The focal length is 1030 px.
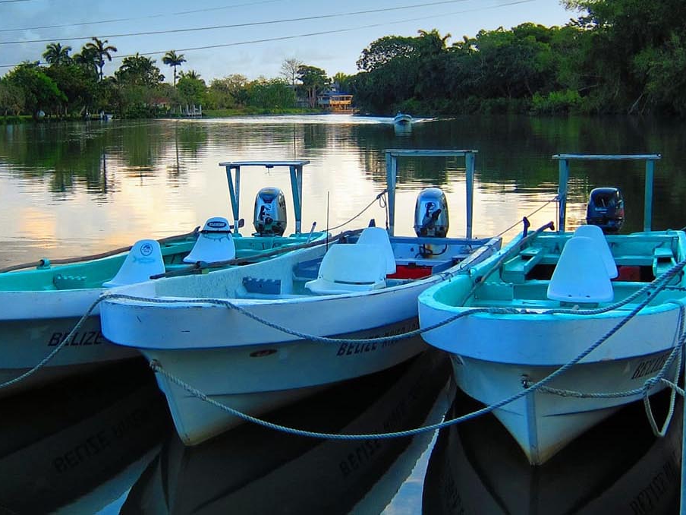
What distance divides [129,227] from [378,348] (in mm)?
13318

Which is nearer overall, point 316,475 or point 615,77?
point 316,475

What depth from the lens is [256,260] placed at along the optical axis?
1195cm

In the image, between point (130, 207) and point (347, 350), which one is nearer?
point (347, 350)

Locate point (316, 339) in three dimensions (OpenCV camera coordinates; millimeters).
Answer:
(-218, 681, 8504)

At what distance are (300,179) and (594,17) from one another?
49639 millimetres

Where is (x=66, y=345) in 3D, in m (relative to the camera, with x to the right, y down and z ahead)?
(-2.65, 0.85, 9.70)

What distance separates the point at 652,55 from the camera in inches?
1995

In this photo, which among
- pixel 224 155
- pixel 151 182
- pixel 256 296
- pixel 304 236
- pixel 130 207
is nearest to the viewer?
pixel 256 296

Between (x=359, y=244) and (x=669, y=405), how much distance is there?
344cm

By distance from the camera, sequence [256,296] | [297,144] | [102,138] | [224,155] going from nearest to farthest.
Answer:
[256,296] → [224,155] → [297,144] → [102,138]

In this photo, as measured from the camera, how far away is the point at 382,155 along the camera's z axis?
48.6 metres

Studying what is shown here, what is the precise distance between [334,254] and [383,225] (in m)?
11.8

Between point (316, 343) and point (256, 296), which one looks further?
point (256, 296)

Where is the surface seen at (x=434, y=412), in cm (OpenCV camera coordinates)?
(91, 155, 1037)

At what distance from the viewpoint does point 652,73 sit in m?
46.7

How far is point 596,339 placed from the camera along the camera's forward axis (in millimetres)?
7899

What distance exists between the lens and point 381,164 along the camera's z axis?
4254 centimetres

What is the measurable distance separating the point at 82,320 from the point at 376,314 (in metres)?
2.71

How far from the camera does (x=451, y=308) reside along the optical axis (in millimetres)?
8326

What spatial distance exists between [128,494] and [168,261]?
224 inches

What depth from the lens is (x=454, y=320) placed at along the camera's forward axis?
814 cm

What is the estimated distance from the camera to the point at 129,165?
139 feet
